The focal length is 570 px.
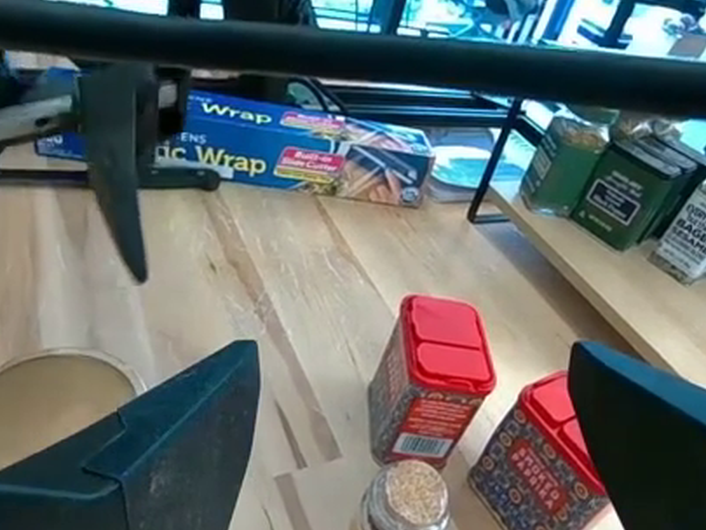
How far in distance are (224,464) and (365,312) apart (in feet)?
1.113

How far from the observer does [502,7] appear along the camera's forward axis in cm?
338.9

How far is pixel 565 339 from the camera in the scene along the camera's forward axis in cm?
45.6

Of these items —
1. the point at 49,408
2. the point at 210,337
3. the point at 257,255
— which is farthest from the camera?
the point at 257,255

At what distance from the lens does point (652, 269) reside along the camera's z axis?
48.8 centimetres

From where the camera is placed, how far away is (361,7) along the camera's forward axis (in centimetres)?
306.5

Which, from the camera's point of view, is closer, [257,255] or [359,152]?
[257,255]

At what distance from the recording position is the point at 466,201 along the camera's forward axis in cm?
59.2

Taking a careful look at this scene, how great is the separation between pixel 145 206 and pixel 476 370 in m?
0.308

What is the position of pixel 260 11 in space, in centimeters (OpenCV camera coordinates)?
(-8.5, -23.4, 52.1)

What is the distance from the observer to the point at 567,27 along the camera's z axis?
11.766 ft

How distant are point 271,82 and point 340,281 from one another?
10.31 inches

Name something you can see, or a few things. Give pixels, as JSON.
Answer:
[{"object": "tiny clear jar", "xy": [403, 509]}]

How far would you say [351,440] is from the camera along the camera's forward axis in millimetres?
336

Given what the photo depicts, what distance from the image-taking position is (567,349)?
44.7 cm

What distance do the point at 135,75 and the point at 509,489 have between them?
274mm

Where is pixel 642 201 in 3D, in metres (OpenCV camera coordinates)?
(0.241, -0.053, 0.464)

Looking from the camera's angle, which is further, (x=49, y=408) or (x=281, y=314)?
(x=281, y=314)
